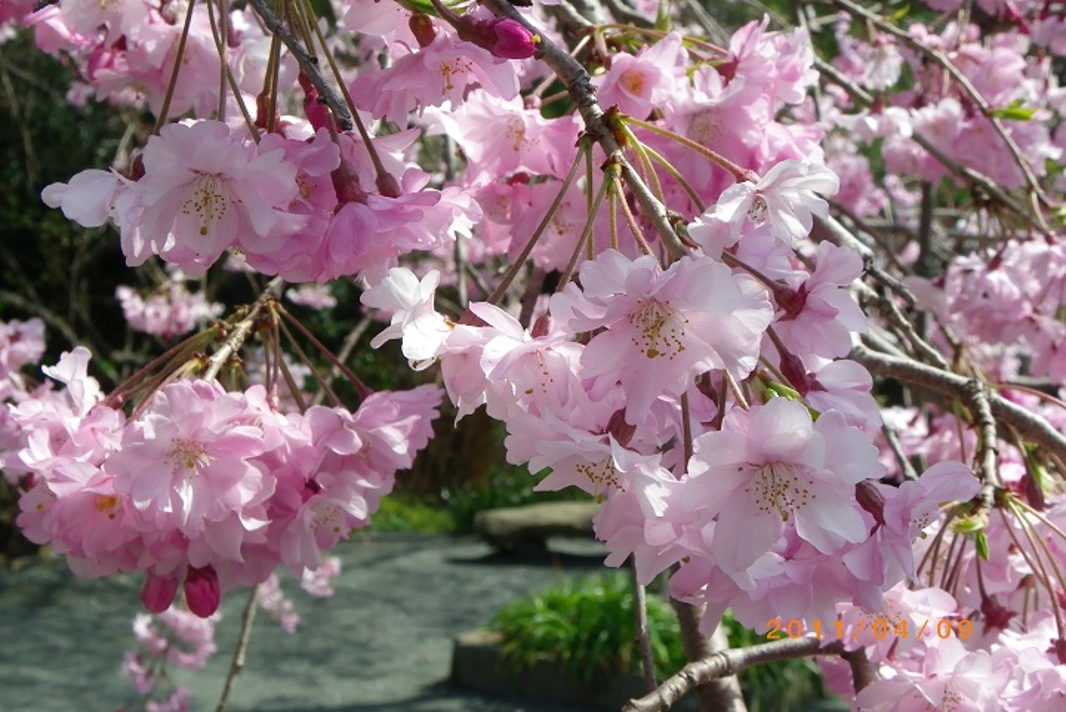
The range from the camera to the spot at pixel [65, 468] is 39.3 centimeters.
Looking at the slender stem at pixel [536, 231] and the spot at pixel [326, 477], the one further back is the spot at pixel [326, 477].
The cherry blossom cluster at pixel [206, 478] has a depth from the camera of 38.0 centimeters.
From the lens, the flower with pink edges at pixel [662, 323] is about 30.5 centimeters away.
